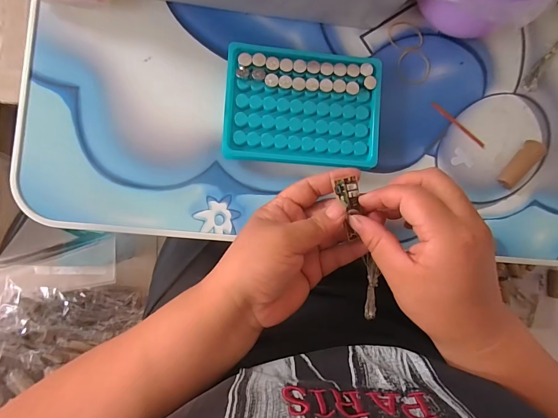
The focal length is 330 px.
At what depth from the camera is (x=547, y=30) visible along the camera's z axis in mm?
327

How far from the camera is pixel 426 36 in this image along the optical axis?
0.313 meters

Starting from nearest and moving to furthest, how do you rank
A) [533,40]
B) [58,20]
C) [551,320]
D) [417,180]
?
1. [417,180]
2. [58,20]
3. [533,40]
4. [551,320]

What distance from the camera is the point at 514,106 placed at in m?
0.323

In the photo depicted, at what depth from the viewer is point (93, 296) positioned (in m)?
0.747

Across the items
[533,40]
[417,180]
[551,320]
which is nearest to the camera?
[417,180]

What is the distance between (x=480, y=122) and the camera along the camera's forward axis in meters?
0.319

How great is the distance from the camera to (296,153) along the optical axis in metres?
0.284

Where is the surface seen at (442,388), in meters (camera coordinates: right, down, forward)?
(0.105, 0.115, 0.211)

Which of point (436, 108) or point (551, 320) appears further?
point (551, 320)

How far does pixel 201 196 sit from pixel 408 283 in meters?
0.178

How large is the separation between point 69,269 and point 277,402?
611 mm

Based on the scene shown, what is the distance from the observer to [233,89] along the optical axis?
277 millimetres

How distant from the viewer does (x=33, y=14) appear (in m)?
0.276

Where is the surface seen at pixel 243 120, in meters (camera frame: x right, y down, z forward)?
(-0.029, -0.075, 0.278)

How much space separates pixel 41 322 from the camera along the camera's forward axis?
23.13 inches

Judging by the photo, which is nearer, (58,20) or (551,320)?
(58,20)

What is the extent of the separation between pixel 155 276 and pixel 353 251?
0.789 ft

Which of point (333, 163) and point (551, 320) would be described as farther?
point (551, 320)

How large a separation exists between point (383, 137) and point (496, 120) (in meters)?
0.117

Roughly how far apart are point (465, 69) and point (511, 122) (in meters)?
0.068

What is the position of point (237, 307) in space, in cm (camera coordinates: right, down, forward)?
(-2.7, 6.5, 21.8)

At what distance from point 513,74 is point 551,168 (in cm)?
9.9
